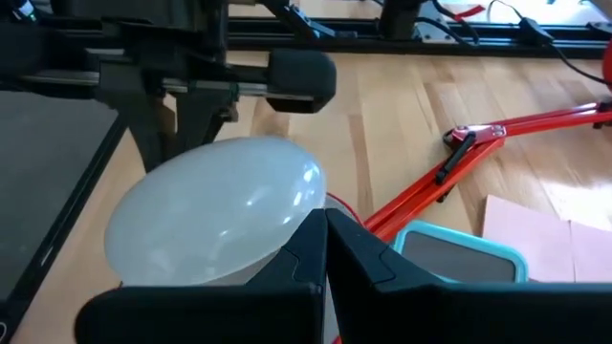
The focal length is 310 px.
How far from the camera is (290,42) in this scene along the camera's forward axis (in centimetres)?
48.5

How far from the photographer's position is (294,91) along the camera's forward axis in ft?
0.59

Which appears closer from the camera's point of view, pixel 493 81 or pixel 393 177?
pixel 393 177

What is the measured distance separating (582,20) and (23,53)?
76.9 cm

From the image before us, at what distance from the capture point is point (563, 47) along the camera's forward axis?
0.48m

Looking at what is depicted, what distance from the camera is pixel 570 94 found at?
43.6 centimetres

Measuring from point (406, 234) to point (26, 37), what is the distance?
0.29 metres

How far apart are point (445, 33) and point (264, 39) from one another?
284 millimetres

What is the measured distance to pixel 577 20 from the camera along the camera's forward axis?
0.55m

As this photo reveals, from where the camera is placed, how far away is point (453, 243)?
0.879 feet

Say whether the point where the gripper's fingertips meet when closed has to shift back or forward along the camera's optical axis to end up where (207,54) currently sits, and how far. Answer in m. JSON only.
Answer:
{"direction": "forward", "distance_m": 0.066}

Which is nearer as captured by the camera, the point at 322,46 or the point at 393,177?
the point at 393,177

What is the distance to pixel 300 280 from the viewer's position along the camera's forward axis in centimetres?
6.1

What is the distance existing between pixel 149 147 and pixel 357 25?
0.43m

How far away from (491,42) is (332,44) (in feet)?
0.82

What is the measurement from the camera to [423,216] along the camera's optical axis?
0.31m

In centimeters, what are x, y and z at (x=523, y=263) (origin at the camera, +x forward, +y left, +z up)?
(25.8, -18.2, -7.7)

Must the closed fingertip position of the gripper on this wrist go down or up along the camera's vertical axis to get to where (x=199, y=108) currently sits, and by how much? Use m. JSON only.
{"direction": "up", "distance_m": 0.054}

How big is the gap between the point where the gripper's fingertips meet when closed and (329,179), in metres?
0.24

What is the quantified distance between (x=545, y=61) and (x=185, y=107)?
557 millimetres

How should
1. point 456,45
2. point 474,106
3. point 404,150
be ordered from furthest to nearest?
point 456,45
point 474,106
point 404,150

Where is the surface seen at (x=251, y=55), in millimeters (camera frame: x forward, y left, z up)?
(485, 85, 180)

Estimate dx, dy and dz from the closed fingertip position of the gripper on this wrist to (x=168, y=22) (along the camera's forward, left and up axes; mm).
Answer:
(21, 68, 81)

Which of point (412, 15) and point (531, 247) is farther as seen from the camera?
point (412, 15)

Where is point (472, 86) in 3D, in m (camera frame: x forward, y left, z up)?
(0.443, -0.239, 0.121)

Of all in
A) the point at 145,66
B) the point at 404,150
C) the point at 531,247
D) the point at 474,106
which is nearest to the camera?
the point at 145,66

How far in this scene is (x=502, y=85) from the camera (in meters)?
0.45
